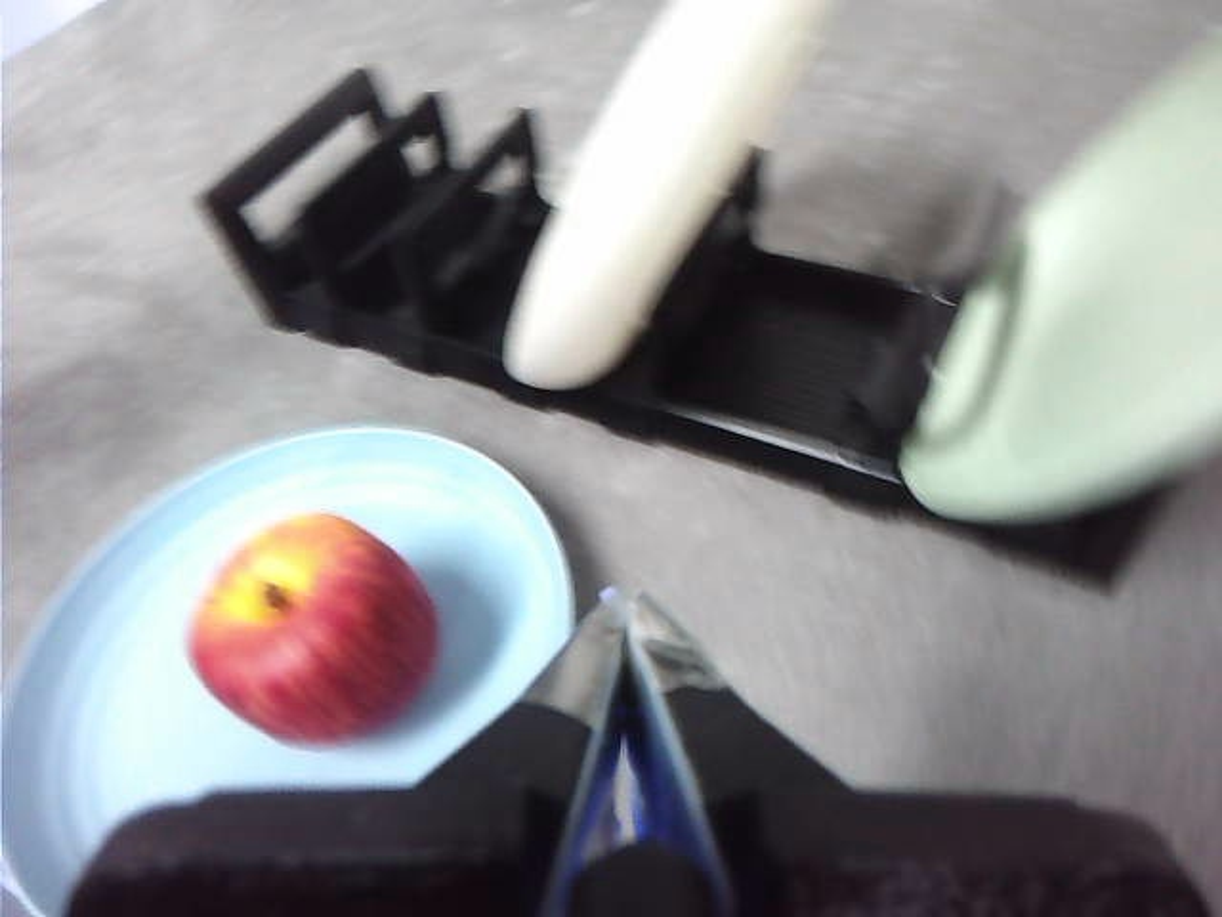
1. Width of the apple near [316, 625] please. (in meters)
Around 0.072 m
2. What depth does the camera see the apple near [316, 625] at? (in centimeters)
Around 25.2 cm
